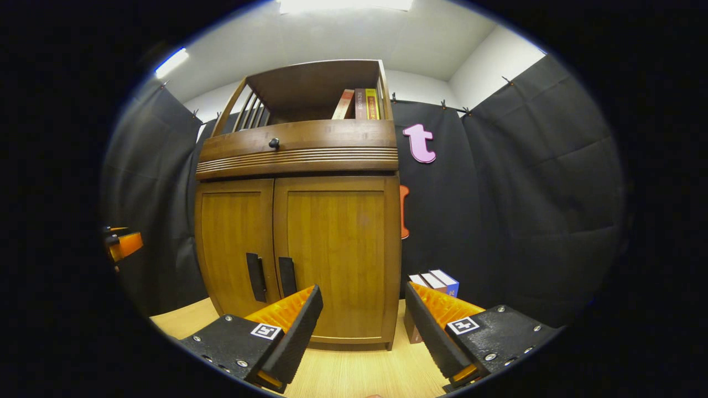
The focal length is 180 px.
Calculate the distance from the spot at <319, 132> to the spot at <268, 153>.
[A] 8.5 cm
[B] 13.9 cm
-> B
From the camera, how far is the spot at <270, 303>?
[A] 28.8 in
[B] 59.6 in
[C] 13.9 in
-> C
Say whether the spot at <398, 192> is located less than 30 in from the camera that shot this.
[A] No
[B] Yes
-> B
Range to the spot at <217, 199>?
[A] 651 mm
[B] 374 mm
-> B
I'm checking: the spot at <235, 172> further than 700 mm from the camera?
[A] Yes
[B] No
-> B
